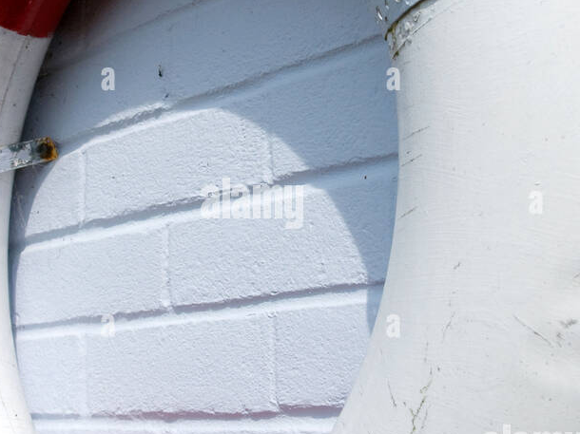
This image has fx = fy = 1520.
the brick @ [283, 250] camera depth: 104.8 centimeters
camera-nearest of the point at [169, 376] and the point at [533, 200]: The point at [533, 200]
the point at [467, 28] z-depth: 83.8 centimeters
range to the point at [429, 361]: 83.1 centimeters
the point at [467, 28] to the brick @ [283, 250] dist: 26.2 centimeters
